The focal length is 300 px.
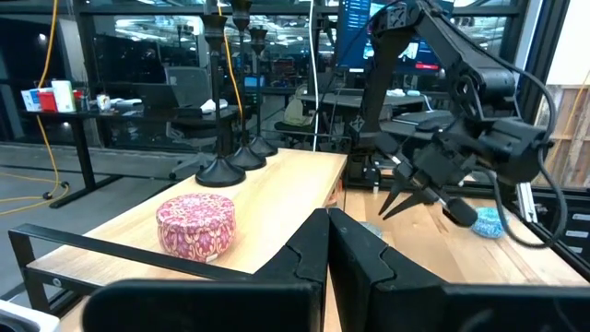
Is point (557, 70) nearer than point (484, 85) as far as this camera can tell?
No

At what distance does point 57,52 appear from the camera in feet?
10.773

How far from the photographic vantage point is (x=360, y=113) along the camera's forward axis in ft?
2.329

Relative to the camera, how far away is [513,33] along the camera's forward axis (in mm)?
3118

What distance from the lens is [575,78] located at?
2.794 m

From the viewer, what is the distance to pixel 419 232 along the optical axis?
0.581 meters

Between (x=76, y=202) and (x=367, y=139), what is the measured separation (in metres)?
2.619

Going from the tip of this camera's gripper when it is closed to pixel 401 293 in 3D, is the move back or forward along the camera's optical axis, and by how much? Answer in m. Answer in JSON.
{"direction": "back", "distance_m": 0.063}

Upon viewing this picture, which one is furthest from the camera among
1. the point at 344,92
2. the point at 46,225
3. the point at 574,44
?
the point at 574,44

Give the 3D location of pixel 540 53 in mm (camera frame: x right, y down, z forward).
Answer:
(511, -244, 620)

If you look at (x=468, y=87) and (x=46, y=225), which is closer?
(x=468, y=87)

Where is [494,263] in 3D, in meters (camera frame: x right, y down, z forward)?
(0.329, 0.157, 0.493)

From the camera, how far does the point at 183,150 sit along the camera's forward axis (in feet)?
11.673

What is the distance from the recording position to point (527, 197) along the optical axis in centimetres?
65.2

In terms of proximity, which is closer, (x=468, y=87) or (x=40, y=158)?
(x=468, y=87)

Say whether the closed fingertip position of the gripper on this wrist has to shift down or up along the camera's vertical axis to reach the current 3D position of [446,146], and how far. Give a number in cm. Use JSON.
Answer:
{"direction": "up", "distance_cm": 5.3}

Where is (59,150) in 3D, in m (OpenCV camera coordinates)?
(-2.828, -0.219, 3.502)

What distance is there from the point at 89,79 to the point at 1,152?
1330mm

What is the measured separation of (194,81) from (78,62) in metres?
2.018

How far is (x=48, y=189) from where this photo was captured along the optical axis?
2.610 meters

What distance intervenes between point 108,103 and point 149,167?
112.9cm

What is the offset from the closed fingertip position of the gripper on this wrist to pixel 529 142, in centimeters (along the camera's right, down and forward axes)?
(28.5, -5.3, 26.7)

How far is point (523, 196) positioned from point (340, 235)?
2.486 feet

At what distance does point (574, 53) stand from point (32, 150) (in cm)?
583.4

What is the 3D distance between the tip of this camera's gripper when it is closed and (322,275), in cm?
4.9

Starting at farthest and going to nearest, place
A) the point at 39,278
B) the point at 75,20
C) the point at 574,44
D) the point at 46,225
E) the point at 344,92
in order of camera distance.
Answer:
1. the point at 75,20
2. the point at 574,44
3. the point at 46,225
4. the point at 344,92
5. the point at 39,278

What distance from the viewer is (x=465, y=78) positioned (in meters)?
0.432
